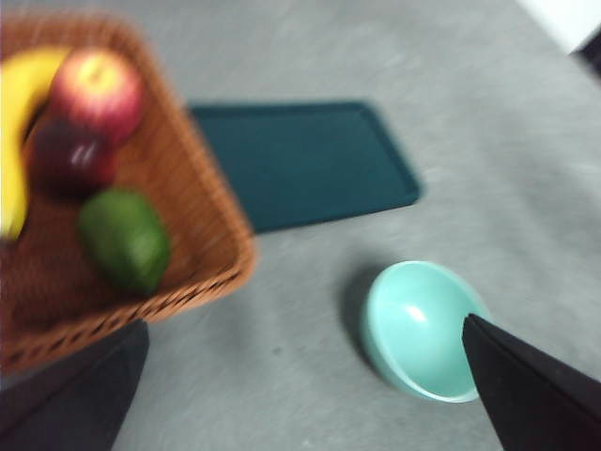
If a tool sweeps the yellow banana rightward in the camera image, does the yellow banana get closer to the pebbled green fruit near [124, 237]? yes
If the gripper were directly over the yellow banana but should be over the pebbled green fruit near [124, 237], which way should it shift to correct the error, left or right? right
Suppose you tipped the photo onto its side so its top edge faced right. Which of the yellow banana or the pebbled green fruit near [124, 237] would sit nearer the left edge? the pebbled green fruit
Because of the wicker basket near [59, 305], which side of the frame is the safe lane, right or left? right
